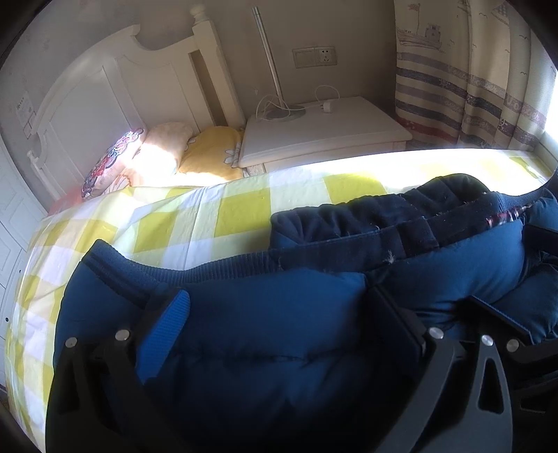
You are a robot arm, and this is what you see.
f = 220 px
Q: How far apart are the point at [302, 141] and the point at [128, 202] in real space, point to point?
A: 47.7 centimetres
Q: How far apart are the point at [179, 239] and the point at [363, 220] in real space, point to point?
A: 17.7 centimetres
Q: How far apart are the point at [295, 64] and the point at [345, 198] in real space, point to point?
A: 79.8 centimetres
Q: Is the point at [128, 202] further back in the scene than the point at [218, 128]?
A: no
Q: What's the distance from my viewpoint to the point at [363, 220]?
A: 15.1 centimetres
Q: From where the camera stands, is the point at [295, 64] or the point at [179, 239] closer?
A: the point at [179, 239]
Q: What's the camera's distance to the point at [302, 141]?
A: 57.6 centimetres
